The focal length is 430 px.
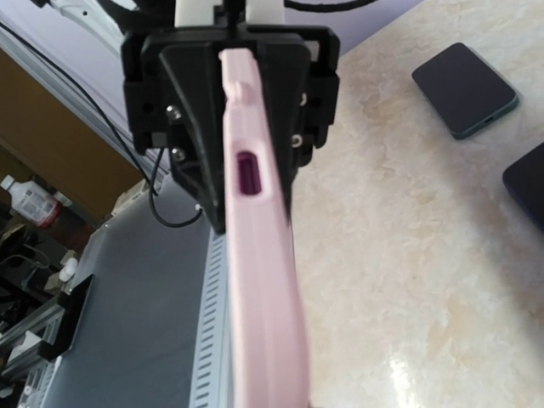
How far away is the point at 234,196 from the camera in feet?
0.29

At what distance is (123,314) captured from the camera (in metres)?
0.60

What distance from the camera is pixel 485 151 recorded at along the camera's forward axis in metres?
0.35

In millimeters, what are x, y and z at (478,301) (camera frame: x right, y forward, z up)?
(142, 272, -65)

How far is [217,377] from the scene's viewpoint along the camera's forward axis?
1.278 ft

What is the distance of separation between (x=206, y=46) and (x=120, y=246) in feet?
2.23

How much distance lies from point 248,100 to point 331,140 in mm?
417

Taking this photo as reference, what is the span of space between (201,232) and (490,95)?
40.1cm

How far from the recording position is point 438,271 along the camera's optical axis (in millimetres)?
310

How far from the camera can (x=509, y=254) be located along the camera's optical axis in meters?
0.28

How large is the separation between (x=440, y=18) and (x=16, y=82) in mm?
1464

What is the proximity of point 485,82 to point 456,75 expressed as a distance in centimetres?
4.3

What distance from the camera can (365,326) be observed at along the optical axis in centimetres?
32.3

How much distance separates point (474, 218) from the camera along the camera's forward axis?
0.32m

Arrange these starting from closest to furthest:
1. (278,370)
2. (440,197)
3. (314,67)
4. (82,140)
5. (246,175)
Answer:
(278,370) → (246,175) → (314,67) → (440,197) → (82,140)

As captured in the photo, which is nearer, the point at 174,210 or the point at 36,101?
the point at 174,210

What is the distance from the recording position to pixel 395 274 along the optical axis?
0.34 metres

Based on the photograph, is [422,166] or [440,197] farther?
[422,166]

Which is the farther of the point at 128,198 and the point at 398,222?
the point at 128,198

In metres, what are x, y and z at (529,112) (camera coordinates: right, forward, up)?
(0.228, 0.341, 0.080)

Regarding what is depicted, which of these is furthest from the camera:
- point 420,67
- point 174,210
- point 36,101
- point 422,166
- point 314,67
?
point 36,101

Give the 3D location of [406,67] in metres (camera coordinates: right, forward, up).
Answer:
(0.176, 0.523, 0.174)

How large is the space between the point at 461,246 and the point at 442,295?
42 millimetres
